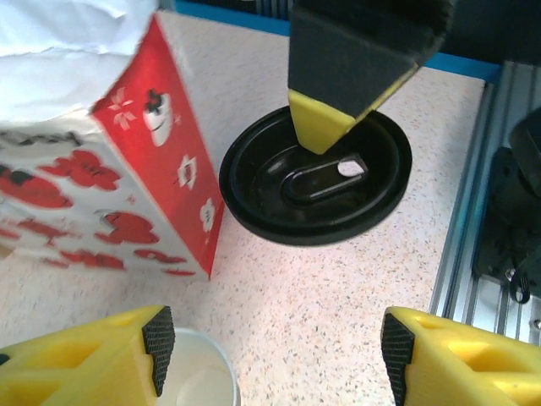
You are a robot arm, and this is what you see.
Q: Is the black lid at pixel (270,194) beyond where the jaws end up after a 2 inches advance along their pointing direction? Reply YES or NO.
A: YES.
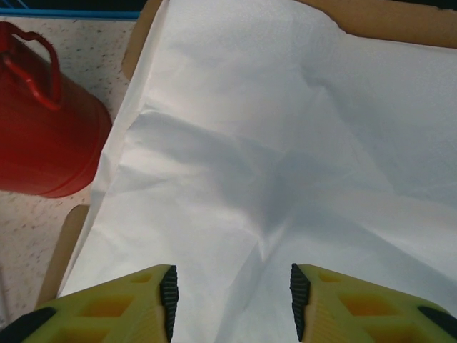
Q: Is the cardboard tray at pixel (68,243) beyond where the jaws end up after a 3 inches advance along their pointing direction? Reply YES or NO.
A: NO.
